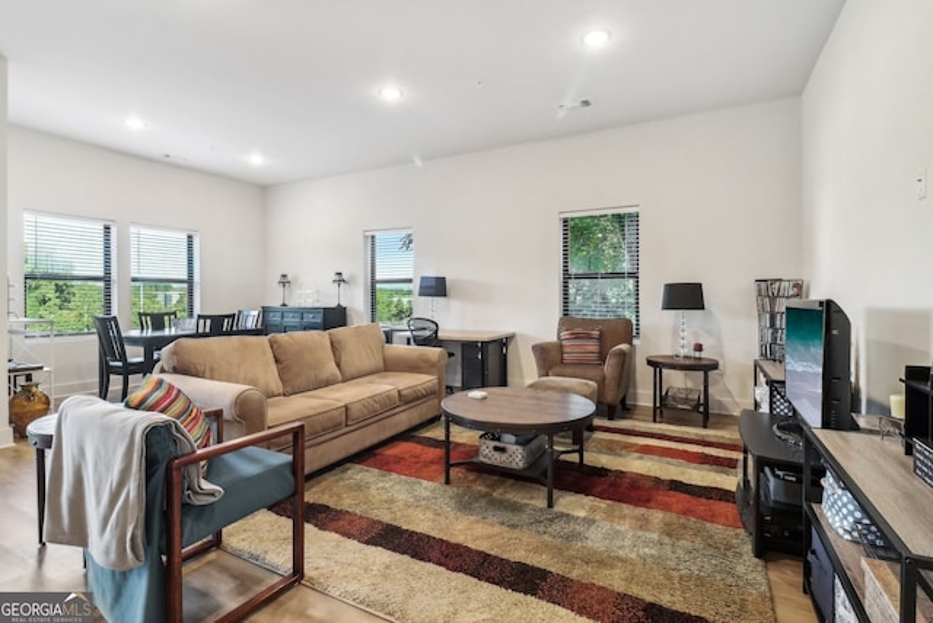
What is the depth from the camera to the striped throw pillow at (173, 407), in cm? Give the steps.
Opposite edges: (127, 396), (210, 443)
Physical size across the view ≈ 36.0 cm
Size in the image = sqrt((210 - 127)^2 + (443 - 396)^2) = 95 px
Focal length ≈ 460 px
Distance from the camera = focal length * physical size / size in the image = 460 * 36.0 / 95 = 174.3 cm
